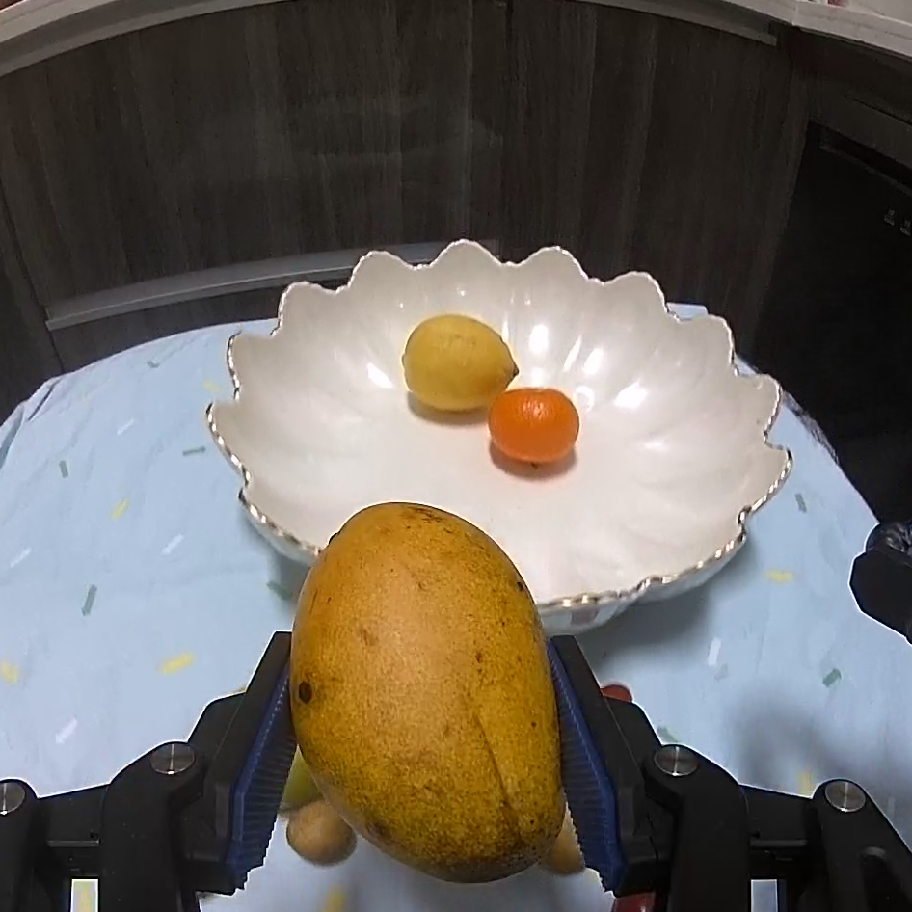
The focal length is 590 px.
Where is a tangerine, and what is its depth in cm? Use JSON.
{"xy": [534, 422], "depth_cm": 28.9}
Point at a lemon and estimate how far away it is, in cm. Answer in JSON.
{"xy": [459, 362], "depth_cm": 30.9}
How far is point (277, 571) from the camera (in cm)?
27.6
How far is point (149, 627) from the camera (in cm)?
25.0
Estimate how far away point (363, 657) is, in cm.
9.3
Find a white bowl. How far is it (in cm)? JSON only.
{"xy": [662, 483], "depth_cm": 29.9}
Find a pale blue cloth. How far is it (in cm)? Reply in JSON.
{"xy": [105, 588], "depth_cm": 26.4}
